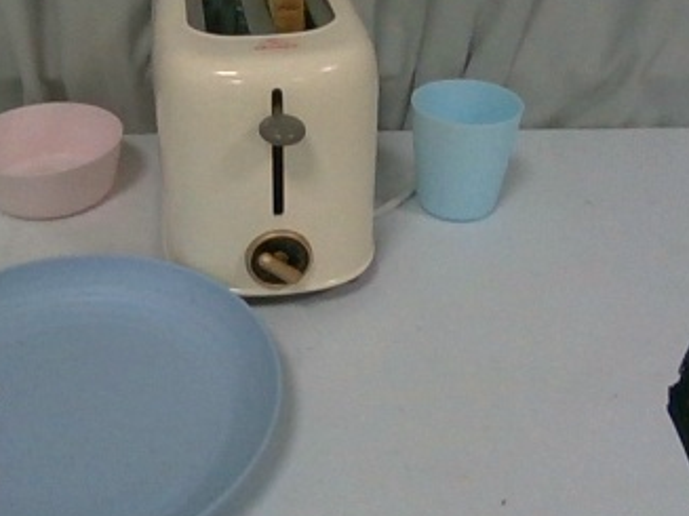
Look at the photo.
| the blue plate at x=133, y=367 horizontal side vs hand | left |
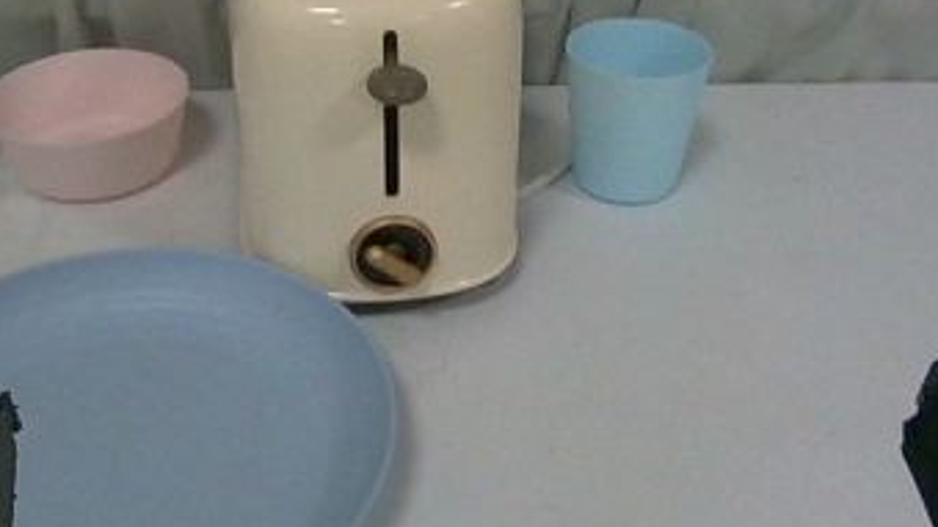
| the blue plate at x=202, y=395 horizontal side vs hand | left |
